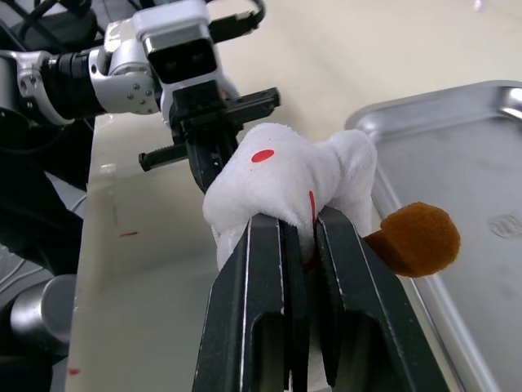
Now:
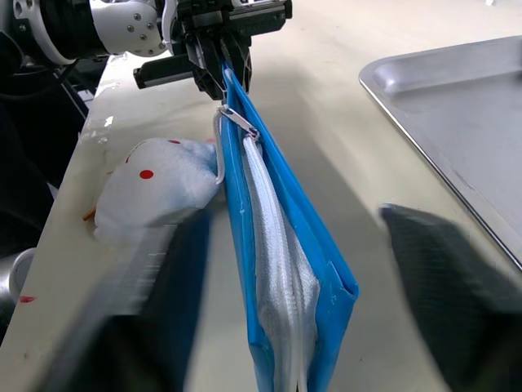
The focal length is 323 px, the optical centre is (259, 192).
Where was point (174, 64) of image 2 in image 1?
[174, 151]
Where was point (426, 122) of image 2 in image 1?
[401, 183]
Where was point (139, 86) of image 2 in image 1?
[145, 170]
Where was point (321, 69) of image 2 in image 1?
[310, 103]
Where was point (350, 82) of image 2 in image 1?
[336, 123]
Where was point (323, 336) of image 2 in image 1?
on the gripper
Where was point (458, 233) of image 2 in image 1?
on the gripper
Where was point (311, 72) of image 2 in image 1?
[300, 107]
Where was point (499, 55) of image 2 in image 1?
[475, 100]
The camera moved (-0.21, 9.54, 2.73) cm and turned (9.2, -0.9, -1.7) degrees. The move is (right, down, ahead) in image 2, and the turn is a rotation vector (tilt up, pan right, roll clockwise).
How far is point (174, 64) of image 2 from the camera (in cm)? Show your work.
In image 1: (174, 151)
Lens distortion: small
Corrected for the turn = (174, 151) rotated by (-9.2, 0.9, 1.7) degrees = (181, 201)
Parallax in y = 201 - 64 = 137 px
Pixels from centre = 201 - 192 = 9 px
Depth = (focal length · move down - pixels from centre · move ahead) / parallax = (323 · 9.54 - 9 · 2.73) / 137 = (3081.42 - 24.57) / 137 = 3056.85 / 137 = 22.3 cm
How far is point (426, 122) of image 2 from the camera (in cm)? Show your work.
In image 1: (401, 183)
Lens distortion: small
Corrected for the turn = (401, 183) rotated by (-9.2, 0.9, 1.7) degrees = (408, 240)
Parallax in y = 240 - 122 = 118 px
Pixels from centre = 240 - 192 = 48 px
Depth = (focal length · move down - pixels from centre · move ahead) / parallax = (323 · 9.54 - 48 · 2.73) / 118 = (3081.42 - 131.04) / 118 = 2950.38 / 118 = 25.0 cm
